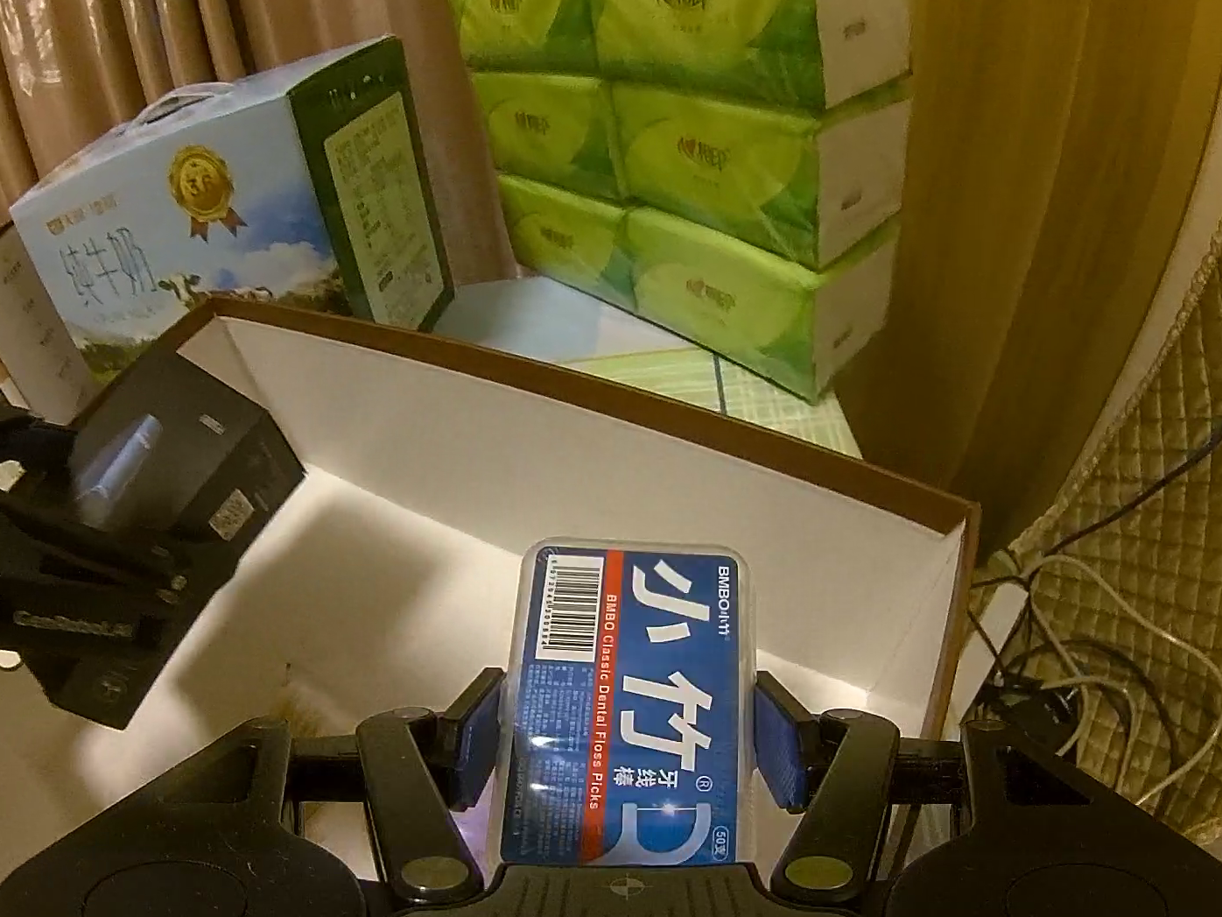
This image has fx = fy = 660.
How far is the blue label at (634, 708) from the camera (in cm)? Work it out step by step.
Physical size ≈ 4.3 cm
Edge pixels: (516, 704), (739, 713)
Size in pixels = √((739 − 516)² + (713 − 704)²) = 223 px
Distance from the camera = focal length × physical size / size in pixels = 660 × 4.3 / 223 = 12.7 cm
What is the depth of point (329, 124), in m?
0.256
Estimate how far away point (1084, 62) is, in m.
0.316
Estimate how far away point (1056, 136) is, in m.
0.372
